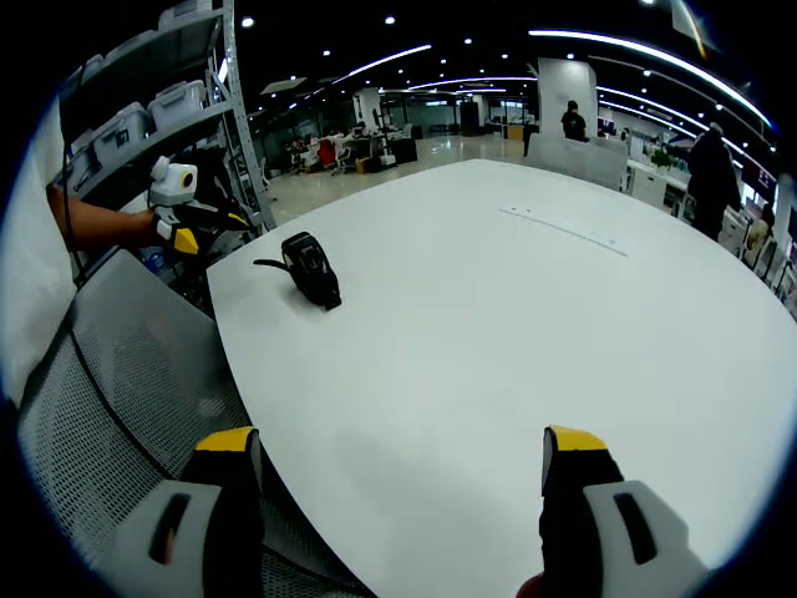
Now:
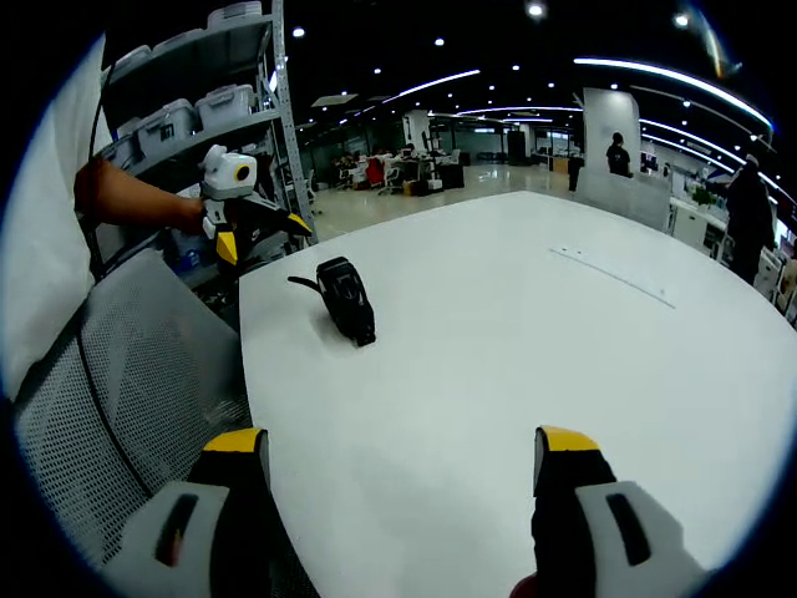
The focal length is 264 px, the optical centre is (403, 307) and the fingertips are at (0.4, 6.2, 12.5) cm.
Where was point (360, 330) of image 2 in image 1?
[326, 296]
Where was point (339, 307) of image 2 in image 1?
[305, 277]
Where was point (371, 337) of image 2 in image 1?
[337, 300]
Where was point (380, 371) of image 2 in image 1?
[350, 340]
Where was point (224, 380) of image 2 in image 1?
[210, 368]
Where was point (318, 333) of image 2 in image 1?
[287, 306]
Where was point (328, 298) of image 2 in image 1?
[294, 271]
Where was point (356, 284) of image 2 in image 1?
[319, 254]
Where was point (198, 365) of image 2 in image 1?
[184, 357]
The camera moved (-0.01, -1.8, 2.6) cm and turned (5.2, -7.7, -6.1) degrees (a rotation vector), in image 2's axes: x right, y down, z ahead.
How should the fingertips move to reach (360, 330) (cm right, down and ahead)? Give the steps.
In image 1: (326, 296)
Lens distortion: small
Without the rotation = (326, 296) rotated by (-5.2, 7.7, 6.1) degrees = (364, 314)
Shift in y = 314 - 330 = -16 px
Pixels from centre = 314 - 307 = 7 px
Depth = (focal length · move down - pixels from centre · move ahead) / shift = (264 · (-1.8) - 7 · 2.6) / (-16) = (-475.2 - 18.2) / (-16) = -493.4 / (-16) = 30.8 cm
Right of the camera = (x - centre x) · depth / focal length = (360 - 403) · 30.8 / 264 = -5.0 cm
Down from the camera = (y - centre y) · depth / focal length = (330 - 307) · 30.8 / 264 = 2.7 cm
From the fingertips = (right, down, depth) - fingertips = (-5.0, 2.7, 30.8) - (0.4, 6.2, 12.5) = (-5.4, -3.5, 18.3) cm
Between the fingers? no
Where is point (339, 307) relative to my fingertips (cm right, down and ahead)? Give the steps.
In image 1: (305, 277)
Lens distortion: too large to triangulate
Estimated depth ≈ 30.1 cm
Right of the camera ≈ -7.5 cm
Down from the camera ≈ -0.1 cm
From the fingertips = (right, down, depth) - fingertips = (-7.5, -0.1, 30.1) - (0.4, 6.2, 12.5) = (-7.9, -6.3, 17.6) cm
Between the fingers? no
